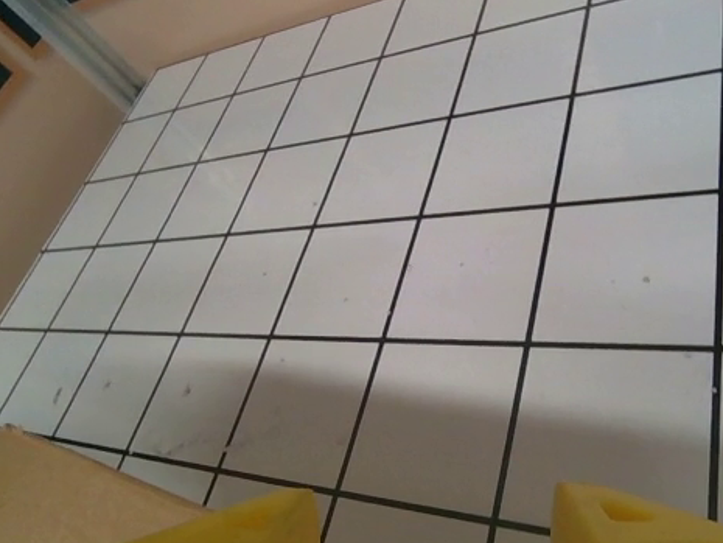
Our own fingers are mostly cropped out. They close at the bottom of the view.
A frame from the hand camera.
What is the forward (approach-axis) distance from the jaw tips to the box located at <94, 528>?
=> Approximately 0.079 metres
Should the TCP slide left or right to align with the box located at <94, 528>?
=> Left
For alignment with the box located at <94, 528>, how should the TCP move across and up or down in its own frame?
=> Left by 0.112 metres / down by 0.089 metres
